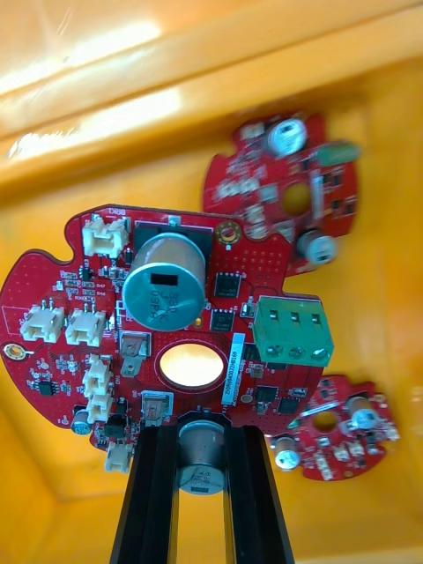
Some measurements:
Is the camera more than 50 centimeters away from the spot at pixel 372,208? Yes or no?
=> No
Does the spot at pixel 229,90 fall at a range of less than 9.4 centimeters from the camera? Yes or no?
=> No
Tell me the distance from the camera to the spot at pixel 101,538. Measure in cm. Digits only.
=> 28.3
Give me the depth of the spot at pixel 103,38. Measure in cm. Digits only.
=> 17.6
Depth reading at the spot at pixel 373,500 (cm)? Digits only.
=> 25.8
Estimate the distance between the camera and the spot at pixel 307,73. Measure in cm. Digits only.
=> 12.1
Report the point-to-point distance between the spot at pixel 103,38 and the spot at pixel 384,104. Measure in cm. Digits only.
=> 14.9
